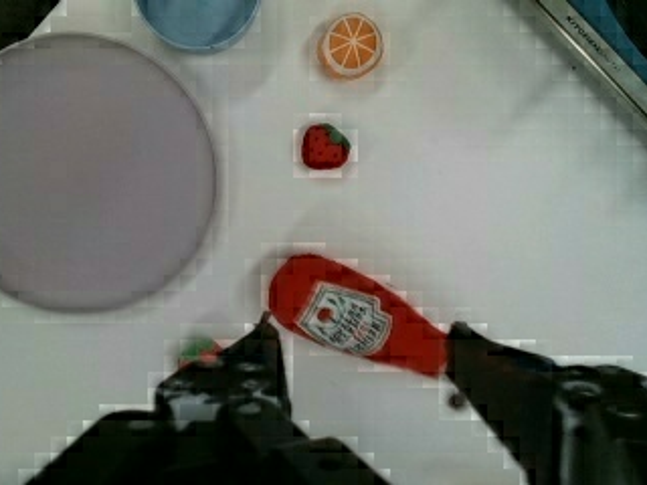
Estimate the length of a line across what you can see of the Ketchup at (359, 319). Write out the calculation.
True size ≈ 6.9 cm
Opposite edges: (348, 352), (373, 279)
Size in the image = sqrt((373 - 348)^2 + (352 - 279)^2) = 77 px
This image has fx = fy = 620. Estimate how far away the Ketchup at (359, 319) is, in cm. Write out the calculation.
Distance = focal length * true size / size in the image = 620 * 6.9 / 77 = 55.6 cm
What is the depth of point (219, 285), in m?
0.591
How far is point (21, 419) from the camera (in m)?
0.587
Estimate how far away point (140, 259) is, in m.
0.575
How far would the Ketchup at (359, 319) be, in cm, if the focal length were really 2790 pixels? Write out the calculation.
Distance = focal length * true size / size in the image = 2790 * 6.9 / 77 = 250.0 cm
